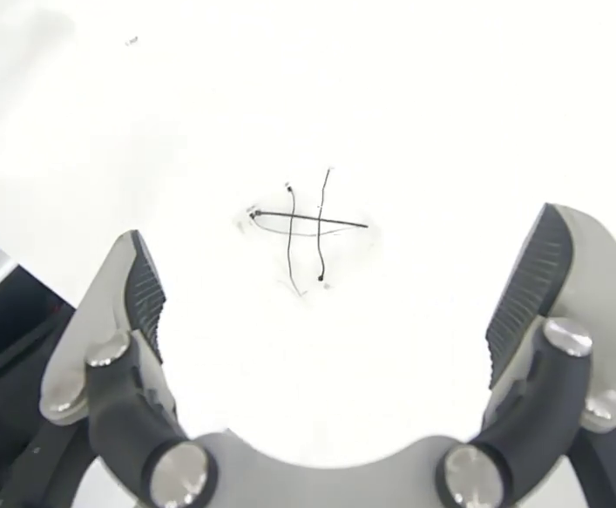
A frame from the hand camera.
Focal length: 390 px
**Question:** Determine whether the spot at (x=348, y=300) is located at a distance greater than 20 cm from the camera.
A. No
B. Yes
**Answer:** B

**Question:** The spot at (x=192, y=64) and the spot at (x=563, y=268): which is further from the camera?
A. the spot at (x=192, y=64)
B. the spot at (x=563, y=268)
**Answer:** A

**Question:** Can you tell how far the spot at (x=36, y=18) is from the camera?
A. 12.2 cm
B. 19.9 cm
C. 32.4 cm
**Answer:** C

